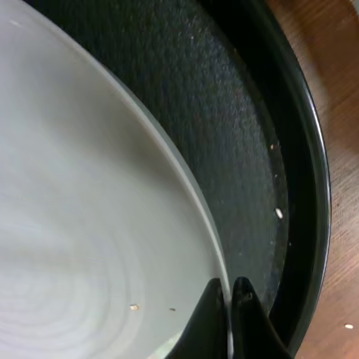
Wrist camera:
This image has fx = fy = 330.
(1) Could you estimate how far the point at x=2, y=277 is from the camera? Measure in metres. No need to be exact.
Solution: 0.17 m
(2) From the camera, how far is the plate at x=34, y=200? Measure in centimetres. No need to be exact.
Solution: 16 cm
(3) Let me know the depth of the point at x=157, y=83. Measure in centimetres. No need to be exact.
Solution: 16 cm
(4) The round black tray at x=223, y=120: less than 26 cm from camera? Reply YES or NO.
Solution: YES
